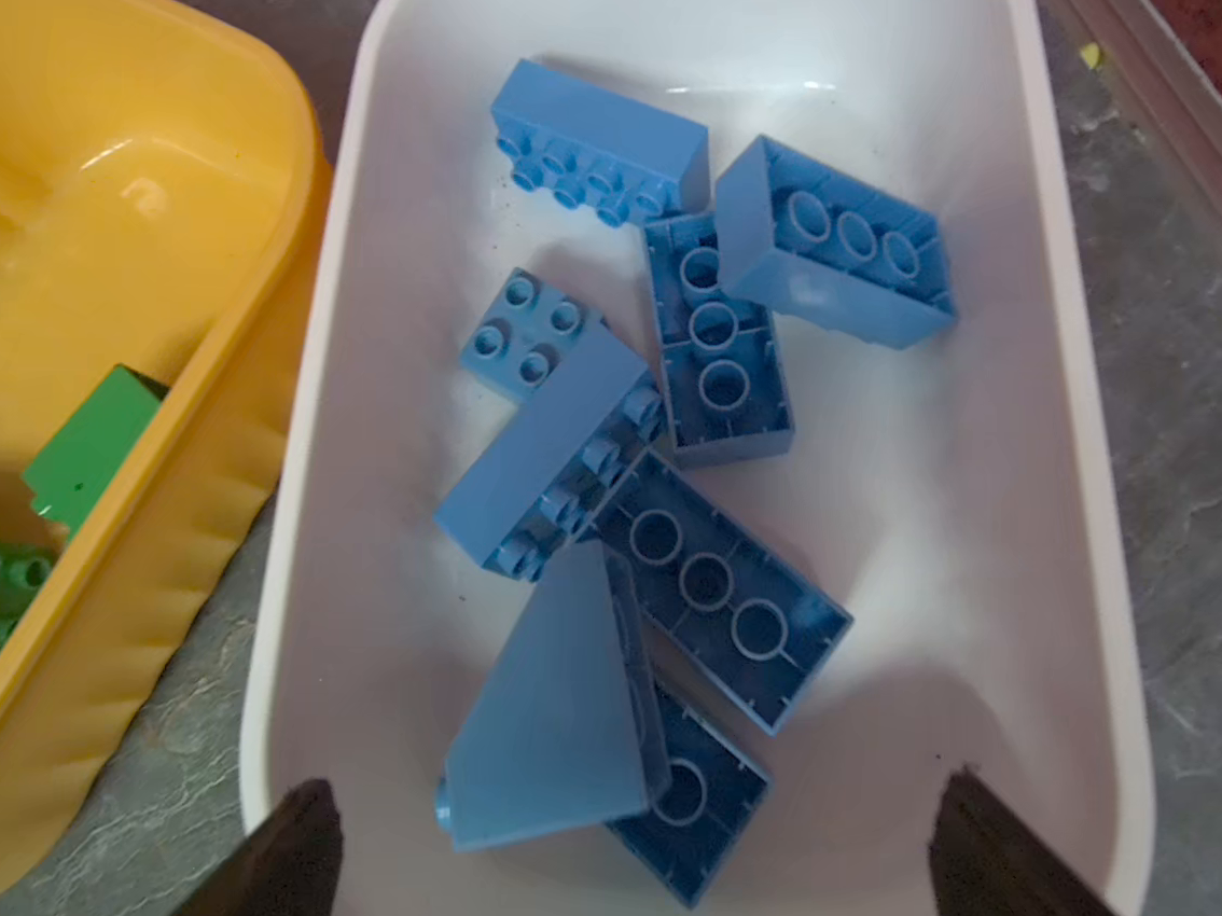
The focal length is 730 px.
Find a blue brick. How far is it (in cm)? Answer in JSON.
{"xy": [836, 253], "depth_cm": 17.9}
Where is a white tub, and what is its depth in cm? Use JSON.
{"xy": [801, 2], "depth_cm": 21.3}
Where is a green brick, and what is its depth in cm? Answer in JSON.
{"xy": [89, 446], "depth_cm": 20.1}
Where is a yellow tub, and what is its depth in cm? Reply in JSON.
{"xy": [39, 204], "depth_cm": 26.1}
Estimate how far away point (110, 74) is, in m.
0.241
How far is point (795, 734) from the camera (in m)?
0.185
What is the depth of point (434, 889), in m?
0.156
